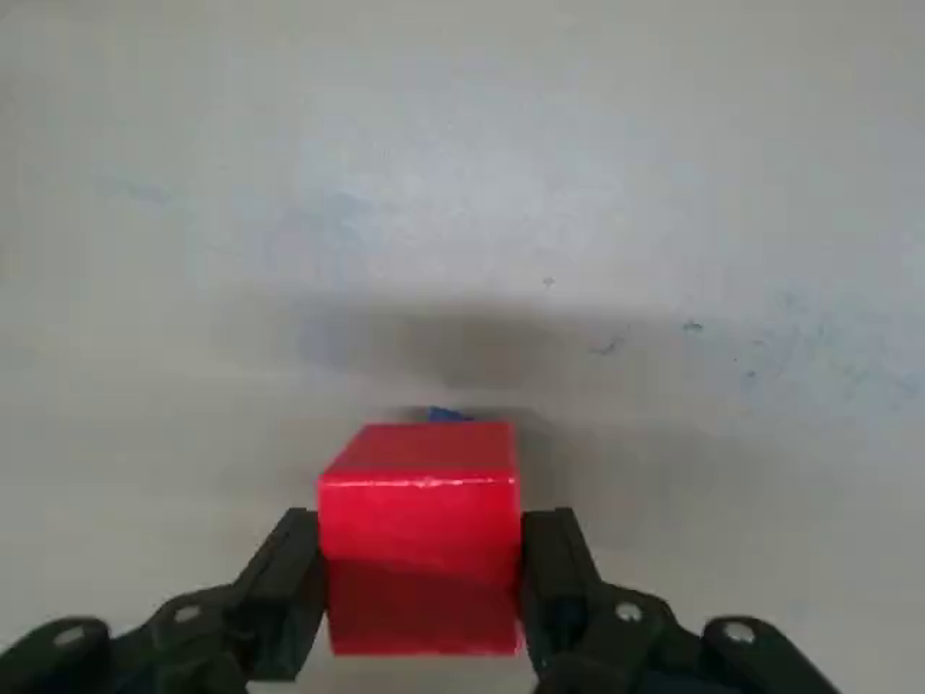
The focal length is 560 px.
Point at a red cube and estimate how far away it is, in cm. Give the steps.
Pixel: (419, 499)
Edges: (320, 540), (520, 537)
Apparent size = √((520 - 320)² + (540 - 537)²) = 200 px
Physical size ≈ 4.6 cm
Distance = focal length · physical size / apparent size = 560 · 4.6 / 200 = 12.9 cm
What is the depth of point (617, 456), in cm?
23.7
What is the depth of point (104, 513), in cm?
25.1
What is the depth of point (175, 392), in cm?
24.1
